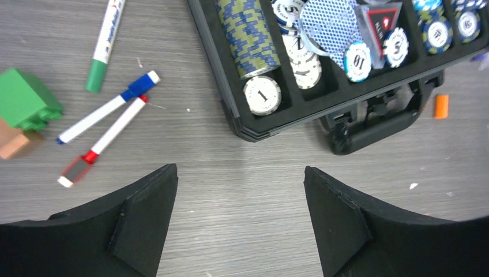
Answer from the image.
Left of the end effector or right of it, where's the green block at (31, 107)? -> left
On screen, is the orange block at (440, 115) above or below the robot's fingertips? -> above
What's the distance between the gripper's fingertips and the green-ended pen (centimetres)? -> approx. 18.9 cm
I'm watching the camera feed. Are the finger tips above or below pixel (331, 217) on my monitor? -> above
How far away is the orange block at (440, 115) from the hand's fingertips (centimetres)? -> approx. 32.8 cm
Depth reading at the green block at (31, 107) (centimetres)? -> approx. 20.2 cm
